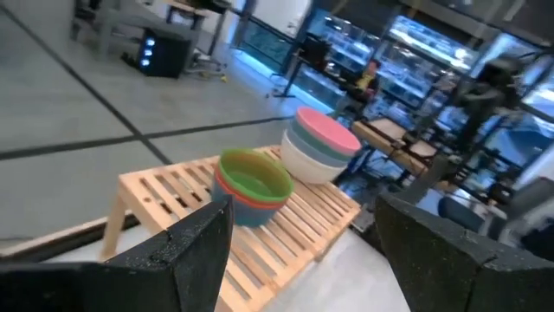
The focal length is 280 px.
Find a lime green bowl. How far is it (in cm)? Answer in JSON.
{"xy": [254, 174], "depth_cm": 45.7}
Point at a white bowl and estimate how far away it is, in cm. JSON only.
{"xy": [308, 170], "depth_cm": 55.7}
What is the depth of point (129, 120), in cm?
244.9
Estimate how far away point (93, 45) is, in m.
3.424
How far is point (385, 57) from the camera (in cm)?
466.6
